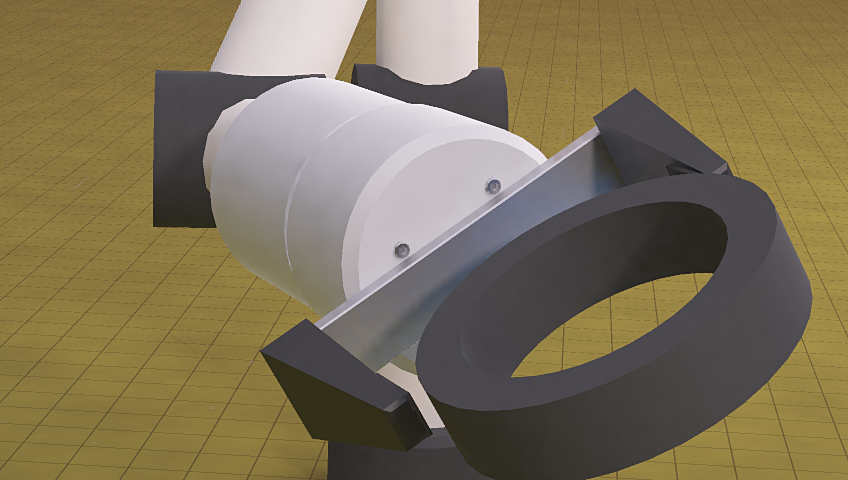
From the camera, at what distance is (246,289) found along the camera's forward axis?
1.344 m

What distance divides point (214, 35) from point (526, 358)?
1.485 m

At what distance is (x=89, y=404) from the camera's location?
1.089m

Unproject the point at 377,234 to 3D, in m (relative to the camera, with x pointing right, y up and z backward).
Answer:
(-0.014, 0.002, -0.631)

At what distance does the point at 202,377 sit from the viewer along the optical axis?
3.758 ft

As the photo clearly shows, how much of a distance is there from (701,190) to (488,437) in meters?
0.095

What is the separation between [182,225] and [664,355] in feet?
1.091

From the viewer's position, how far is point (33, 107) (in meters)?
2.023

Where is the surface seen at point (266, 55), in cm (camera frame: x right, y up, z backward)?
(-5.9, 6.9, -81.6)

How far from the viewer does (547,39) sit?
8.919ft

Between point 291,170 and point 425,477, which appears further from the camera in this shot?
point 425,477

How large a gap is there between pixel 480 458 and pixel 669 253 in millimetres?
87

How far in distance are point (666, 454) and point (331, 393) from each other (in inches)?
18.81

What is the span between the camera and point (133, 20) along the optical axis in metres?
2.749

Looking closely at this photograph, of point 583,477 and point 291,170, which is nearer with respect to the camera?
point 583,477

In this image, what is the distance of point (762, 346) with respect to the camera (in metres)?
0.530

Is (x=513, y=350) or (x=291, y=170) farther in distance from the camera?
(x=291, y=170)

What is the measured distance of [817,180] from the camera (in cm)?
180.1

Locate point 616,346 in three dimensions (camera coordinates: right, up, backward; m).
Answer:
(0.110, -0.061, -1.242)

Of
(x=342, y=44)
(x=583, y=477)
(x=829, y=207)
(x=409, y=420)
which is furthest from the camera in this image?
(x=829, y=207)

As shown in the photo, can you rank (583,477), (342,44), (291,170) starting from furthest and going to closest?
(342,44)
(291,170)
(583,477)

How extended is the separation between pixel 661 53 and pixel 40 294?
143.2 cm

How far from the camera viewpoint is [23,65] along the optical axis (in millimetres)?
2301
